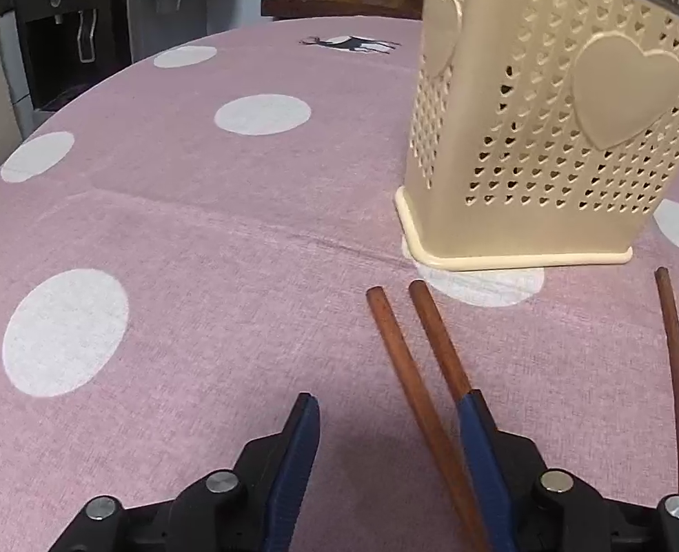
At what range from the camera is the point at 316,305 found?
170 millimetres

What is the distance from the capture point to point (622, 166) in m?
0.149

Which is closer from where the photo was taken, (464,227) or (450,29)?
(450,29)

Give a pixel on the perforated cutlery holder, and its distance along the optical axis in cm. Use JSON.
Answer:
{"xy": [555, 121], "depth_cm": 13.2}

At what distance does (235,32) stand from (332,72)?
0.201 meters

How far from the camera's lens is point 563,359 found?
15.4 cm

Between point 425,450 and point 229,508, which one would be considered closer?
point 229,508

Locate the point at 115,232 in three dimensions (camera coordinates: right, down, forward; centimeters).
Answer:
(-11.8, -2.3, 19.8)

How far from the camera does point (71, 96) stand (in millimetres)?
723

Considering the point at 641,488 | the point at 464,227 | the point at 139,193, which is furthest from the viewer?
the point at 139,193

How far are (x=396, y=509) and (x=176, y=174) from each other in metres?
0.210

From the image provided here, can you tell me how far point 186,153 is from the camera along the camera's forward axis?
249 millimetres

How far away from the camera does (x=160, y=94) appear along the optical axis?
31.7cm

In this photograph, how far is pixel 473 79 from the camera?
122mm

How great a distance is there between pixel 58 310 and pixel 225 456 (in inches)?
4.27

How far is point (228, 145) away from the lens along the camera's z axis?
255 mm

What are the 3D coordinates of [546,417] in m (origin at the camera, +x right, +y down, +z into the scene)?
(0.076, 0.052, 0.137)

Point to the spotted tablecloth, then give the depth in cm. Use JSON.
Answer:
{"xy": [183, 218], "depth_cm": 20.6}

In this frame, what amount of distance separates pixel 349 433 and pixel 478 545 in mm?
56
